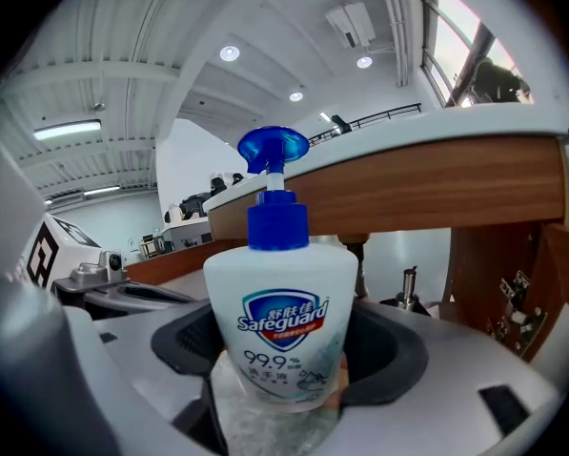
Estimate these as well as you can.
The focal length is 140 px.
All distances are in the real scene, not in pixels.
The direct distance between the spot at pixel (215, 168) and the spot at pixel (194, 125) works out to 1.48 meters.
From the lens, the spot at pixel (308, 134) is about 7.52 meters away.
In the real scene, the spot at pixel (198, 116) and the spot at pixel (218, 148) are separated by 3.60 meters, point to point.
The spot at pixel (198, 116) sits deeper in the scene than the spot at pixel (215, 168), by 1.41 meters.
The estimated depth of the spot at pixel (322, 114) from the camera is 5.91 meters.
